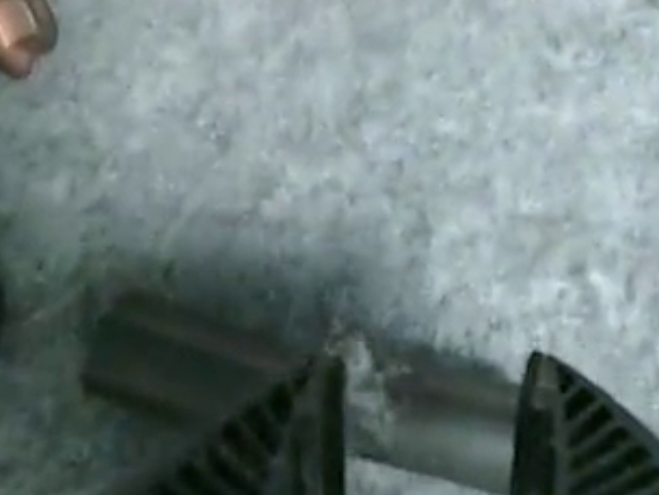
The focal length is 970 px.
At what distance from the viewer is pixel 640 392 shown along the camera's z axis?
0.532ft

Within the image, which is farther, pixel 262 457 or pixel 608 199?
pixel 608 199

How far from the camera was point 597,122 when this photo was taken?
172mm

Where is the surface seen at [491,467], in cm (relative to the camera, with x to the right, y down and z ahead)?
(2.5, 3.4, 15.0)

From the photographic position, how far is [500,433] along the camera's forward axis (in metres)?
0.150

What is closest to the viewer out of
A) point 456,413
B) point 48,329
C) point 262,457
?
point 262,457

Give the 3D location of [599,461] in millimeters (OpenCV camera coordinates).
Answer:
(31, 25, 111)

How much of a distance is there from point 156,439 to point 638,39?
0.363 feet

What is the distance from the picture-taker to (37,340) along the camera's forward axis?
6.78 inches

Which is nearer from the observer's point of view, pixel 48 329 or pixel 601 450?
pixel 601 450

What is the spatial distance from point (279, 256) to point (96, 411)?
0.131 feet

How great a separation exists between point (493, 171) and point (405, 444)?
2.02 inches

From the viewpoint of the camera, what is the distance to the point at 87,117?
0.179 metres

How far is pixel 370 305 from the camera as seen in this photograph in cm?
16.9

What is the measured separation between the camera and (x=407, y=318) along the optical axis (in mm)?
168

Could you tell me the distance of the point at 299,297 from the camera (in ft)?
0.558

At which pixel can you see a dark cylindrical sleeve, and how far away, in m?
[433,422], 0.151 m

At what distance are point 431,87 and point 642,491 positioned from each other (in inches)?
3.57
